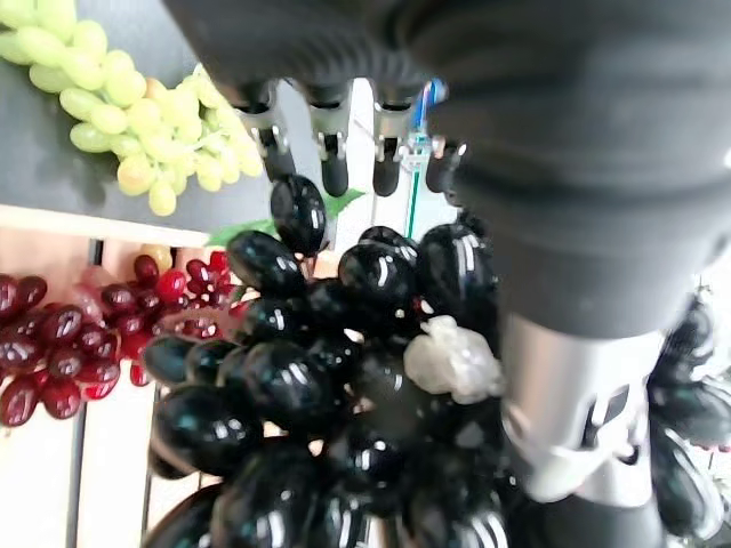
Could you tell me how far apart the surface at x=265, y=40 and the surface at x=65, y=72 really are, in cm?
Approximately 25.1 centimeters.
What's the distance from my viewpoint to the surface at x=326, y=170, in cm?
I'd say 17.1 centimeters.
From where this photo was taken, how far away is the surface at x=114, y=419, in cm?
I'd say 30.8 centimeters.
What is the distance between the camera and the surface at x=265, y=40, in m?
0.068 meters from the camera.
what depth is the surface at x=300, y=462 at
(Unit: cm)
The camera is 9.2 centimeters from the surface at x=300, y=462.
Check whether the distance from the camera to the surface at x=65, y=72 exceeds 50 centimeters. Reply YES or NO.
NO
